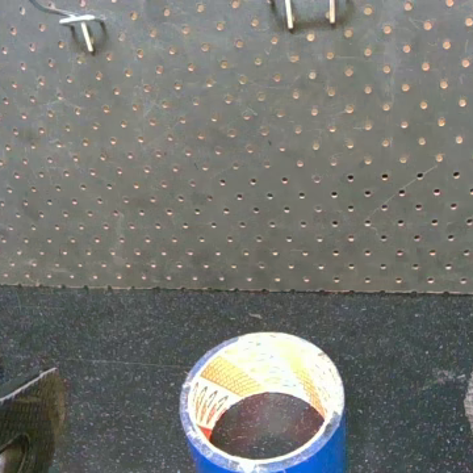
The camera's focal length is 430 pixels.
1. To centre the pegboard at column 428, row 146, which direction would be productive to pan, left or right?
right
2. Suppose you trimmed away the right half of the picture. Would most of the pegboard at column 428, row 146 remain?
no
